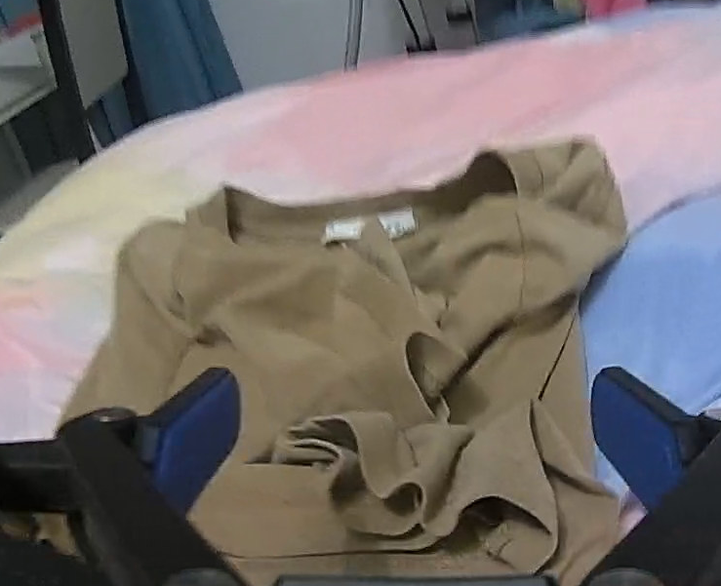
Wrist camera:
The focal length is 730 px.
Need the camera-distance difference: pixel (345,117) minus pixel (674,127). Reply in plain English. Answer: Depth-wise, pixel (345,117) exceeds pixel (674,127) by 16.9cm.
distance pixel (405,217) and pixel (674,127)
Reply in plain English. Answer: The real-world distance between pixel (405,217) and pixel (674,127) is approximately 17.6cm.
Camera-to-pixel (260,132) range? Reply in plain English. Answer: The z-distance from the camera to pixel (260,132) is 60.4cm.
Estimate, in the real 3D scene, the distance from pixel (345,117) to pixel (260,132). Reply in plain English. Answer: A string stretched from pixel (345,117) to pixel (260,132) would measure 8.0cm.
So how much further back is pixel (259,106) than pixel (521,242), then? Reply in plain English. Answer: The front-to-back separation from pixel (521,242) back to pixel (259,106) is 31.0cm.
How far is pixel (521,242) to pixel (259,106)? Reply in plain English. Answer: In the real scene, pixel (521,242) and pixel (259,106) are separated by 38.2cm, point to point.
From where this photo was taken, how far away is pixel (183,205)? Reply in plain English. Answer: Pixel (183,205) appears at a camera distance of 54.9cm.
